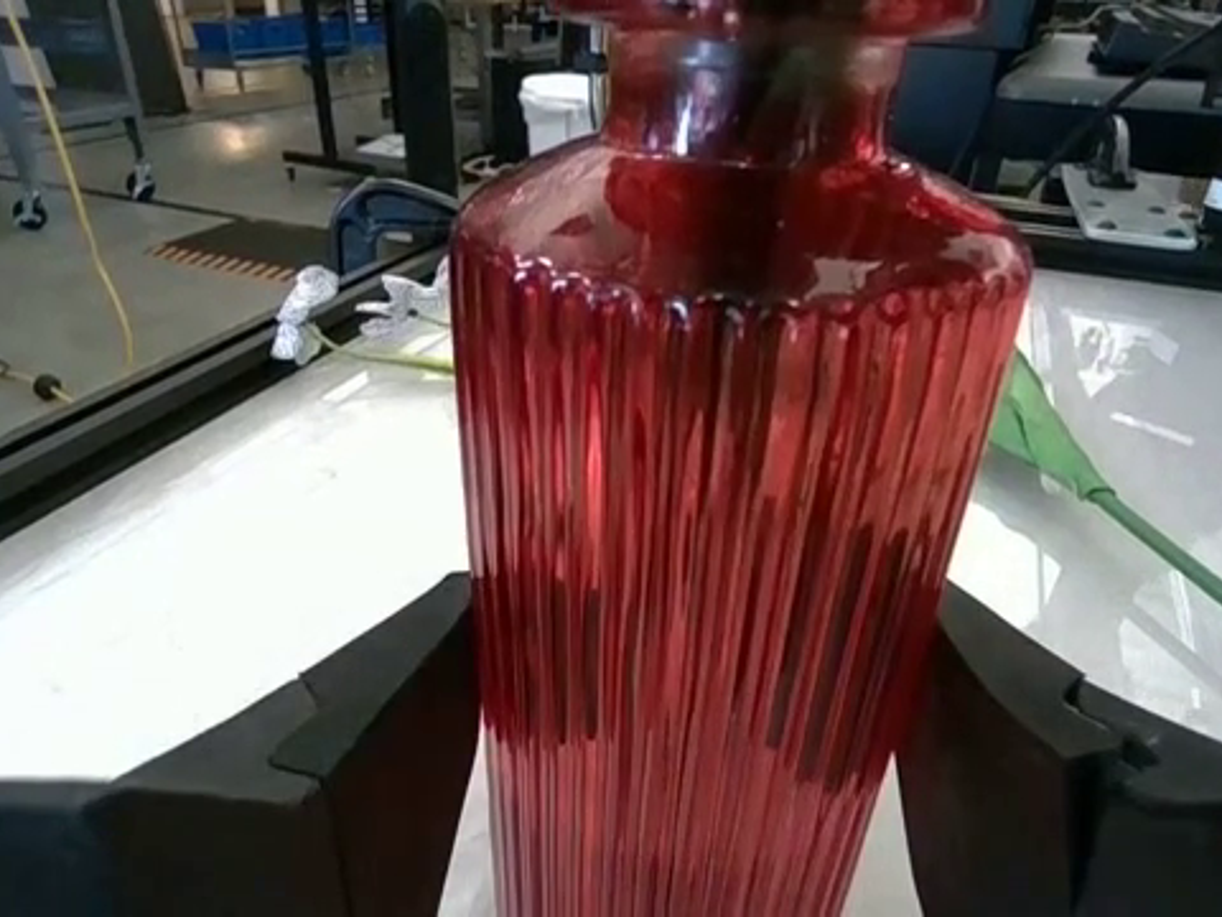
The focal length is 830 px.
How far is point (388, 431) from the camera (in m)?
0.269
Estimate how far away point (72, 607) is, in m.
0.195
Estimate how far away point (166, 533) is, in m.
0.221
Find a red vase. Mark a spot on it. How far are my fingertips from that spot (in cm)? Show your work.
Where the fingertips would meet: pixel (664, 610), depth ≈ 11.0 cm
Red vase: pixel (742, 291), depth ≈ 6.0 cm
Ahead = object depth - fingertip depth = 6.0 - 11.0 = -5.0 cm
Right of the fingertips ≈ 0.1 cm
Down from the fingertips ≈ -3.2 cm
Distance = sqrt(ahead^2 + right^2 + down^2) = sqrt((-5.0)^2 + 0.1^2 + (-3.2)^2) = 5.9 cm
